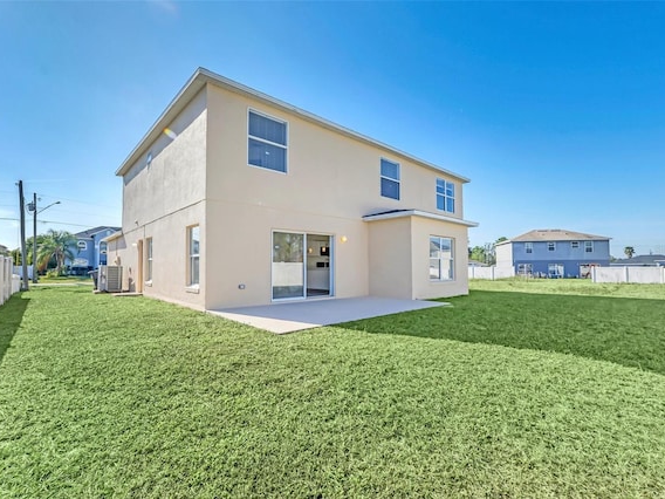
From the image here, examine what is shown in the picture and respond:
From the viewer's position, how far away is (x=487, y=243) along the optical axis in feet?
237

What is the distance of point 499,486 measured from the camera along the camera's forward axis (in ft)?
5.51

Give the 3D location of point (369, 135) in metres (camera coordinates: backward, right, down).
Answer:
(-10.83, 1.30, -4.17)

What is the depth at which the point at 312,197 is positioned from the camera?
9339mm

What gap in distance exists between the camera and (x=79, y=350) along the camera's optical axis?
395 centimetres

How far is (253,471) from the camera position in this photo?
1741 mm

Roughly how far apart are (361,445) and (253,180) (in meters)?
7.23

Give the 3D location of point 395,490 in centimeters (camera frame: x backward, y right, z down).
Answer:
(-163, 34, 132)

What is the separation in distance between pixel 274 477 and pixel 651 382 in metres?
3.94

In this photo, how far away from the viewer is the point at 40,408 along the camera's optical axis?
2.41 m

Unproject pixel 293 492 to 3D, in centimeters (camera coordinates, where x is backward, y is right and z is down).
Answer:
(-159, -22, 132)

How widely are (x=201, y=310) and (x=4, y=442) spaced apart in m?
5.31

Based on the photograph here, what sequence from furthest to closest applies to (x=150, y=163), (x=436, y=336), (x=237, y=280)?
1. (x=150, y=163)
2. (x=237, y=280)
3. (x=436, y=336)

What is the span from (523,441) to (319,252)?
28.7 ft

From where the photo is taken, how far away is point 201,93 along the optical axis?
755 centimetres

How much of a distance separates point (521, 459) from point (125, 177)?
17.6 m

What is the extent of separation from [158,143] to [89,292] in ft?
24.9

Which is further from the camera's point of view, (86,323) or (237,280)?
(237,280)

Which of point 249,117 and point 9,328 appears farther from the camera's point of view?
point 249,117

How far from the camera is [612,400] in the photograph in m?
2.78

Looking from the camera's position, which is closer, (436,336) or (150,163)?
(436,336)

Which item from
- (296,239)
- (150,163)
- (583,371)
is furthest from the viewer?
(150,163)

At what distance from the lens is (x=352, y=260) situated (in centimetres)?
1039
